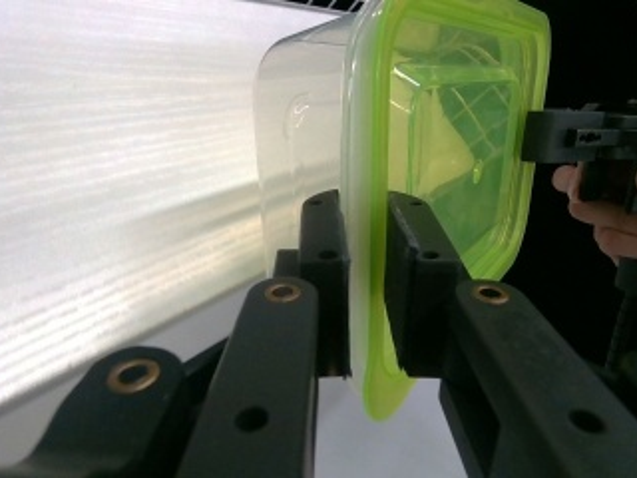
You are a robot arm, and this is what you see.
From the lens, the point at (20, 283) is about 0.286 m away.
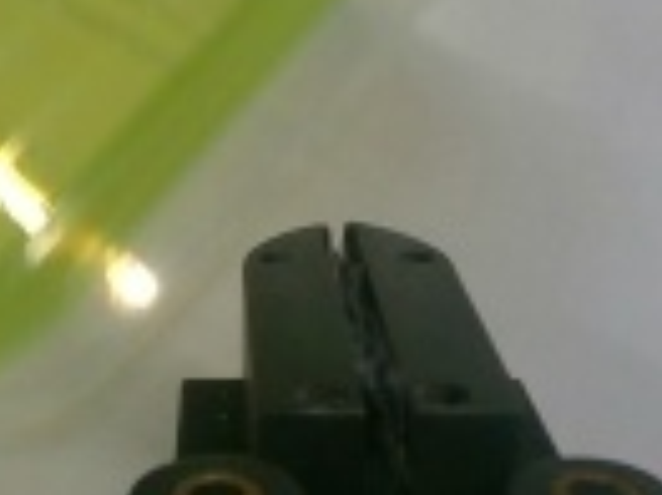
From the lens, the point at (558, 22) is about 0.166 m away.
